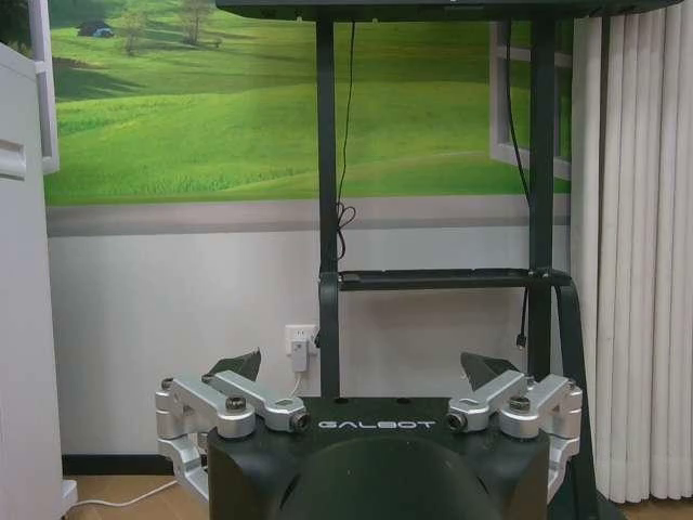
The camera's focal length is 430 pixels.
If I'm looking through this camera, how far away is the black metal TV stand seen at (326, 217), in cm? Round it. 100 cm.
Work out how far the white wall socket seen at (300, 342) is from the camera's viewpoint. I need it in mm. 1137 mm.
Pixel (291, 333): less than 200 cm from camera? Yes.
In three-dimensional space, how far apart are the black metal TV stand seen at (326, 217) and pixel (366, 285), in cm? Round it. 23 cm.
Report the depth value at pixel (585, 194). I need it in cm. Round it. 99 cm.
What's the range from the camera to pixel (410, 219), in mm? 1137 mm.
